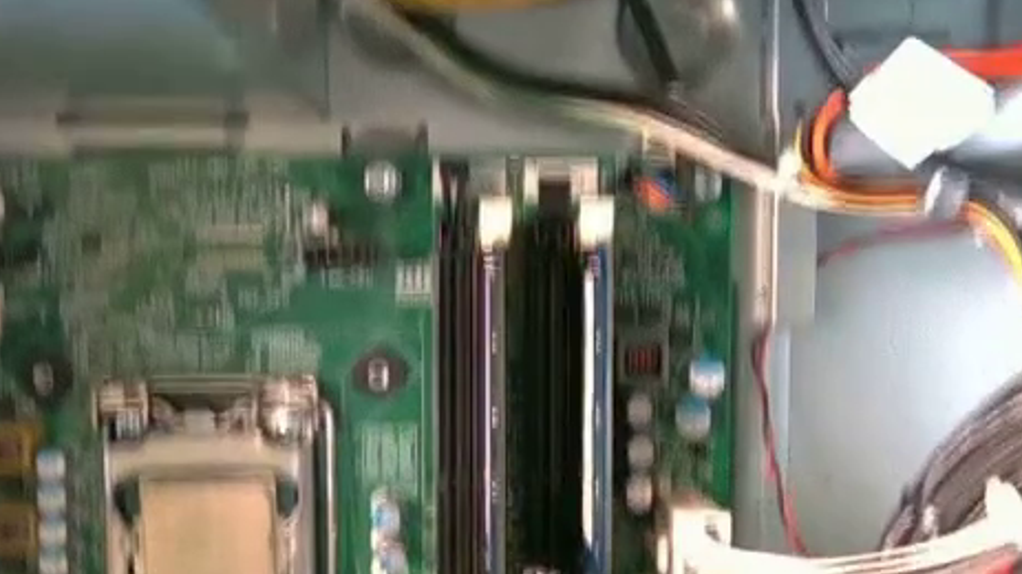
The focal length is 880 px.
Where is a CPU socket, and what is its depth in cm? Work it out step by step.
Location: (215, 568)
Opposite edges: (109, 526), (314, 526)
Apparent span = 314 - 109 = 205 px
Physical span ≈ 4.6 cm
Depth = focal length * physical span / apparent span = 880 * 4.6 / 205 = 19.7 cm
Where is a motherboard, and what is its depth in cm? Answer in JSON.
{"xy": [140, 444], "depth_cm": 19.5}
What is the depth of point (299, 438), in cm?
19.7
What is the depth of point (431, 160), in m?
0.197
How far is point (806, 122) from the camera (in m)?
0.173
